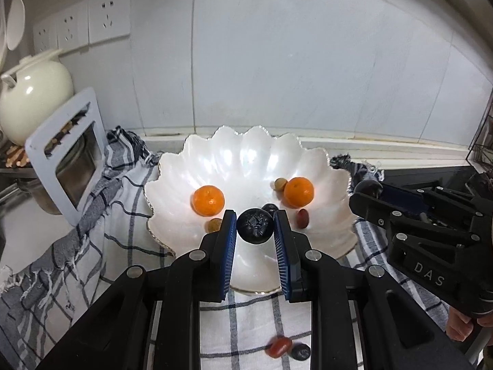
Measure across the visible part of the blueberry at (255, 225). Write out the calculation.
Real size ≈ 2.2 cm
Edge pixels: (255, 208), (255, 244)
Size in pixels = 244 - 208 = 36 px
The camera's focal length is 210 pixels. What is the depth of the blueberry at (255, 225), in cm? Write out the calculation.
Distance = focal length × real size / size in pixels = 210 × 2.2 / 36 = 12.8 cm
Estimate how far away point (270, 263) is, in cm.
23.8
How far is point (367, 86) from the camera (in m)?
0.360
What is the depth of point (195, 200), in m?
0.276
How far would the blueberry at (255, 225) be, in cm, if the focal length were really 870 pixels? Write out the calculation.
Distance = focal length × real size / size in pixels = 870 × 2.2 / 36 = 53.2 cm
